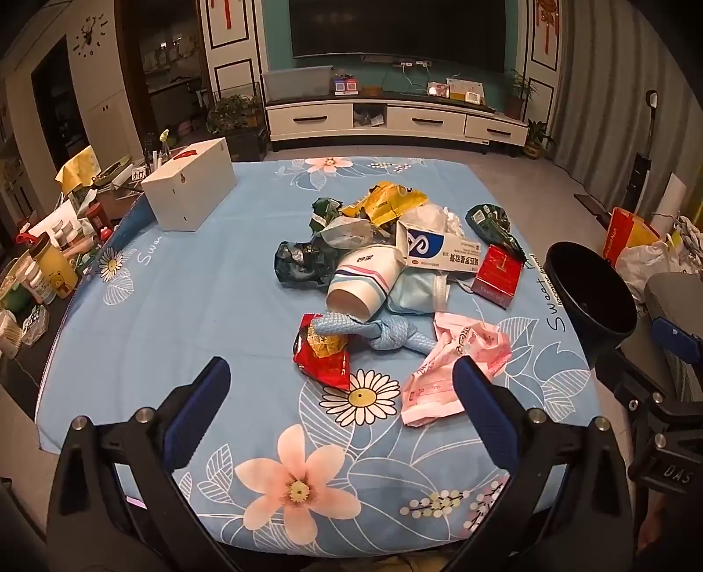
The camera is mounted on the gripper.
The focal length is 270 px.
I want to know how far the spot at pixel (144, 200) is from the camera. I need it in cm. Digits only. 41.2
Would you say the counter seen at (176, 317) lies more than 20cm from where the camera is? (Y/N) Y
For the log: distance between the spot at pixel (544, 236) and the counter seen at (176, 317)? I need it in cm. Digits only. 147.0
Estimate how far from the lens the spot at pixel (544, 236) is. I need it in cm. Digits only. 105.3
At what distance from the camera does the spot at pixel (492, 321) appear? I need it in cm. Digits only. 28.4
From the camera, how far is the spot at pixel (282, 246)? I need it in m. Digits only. 0.311
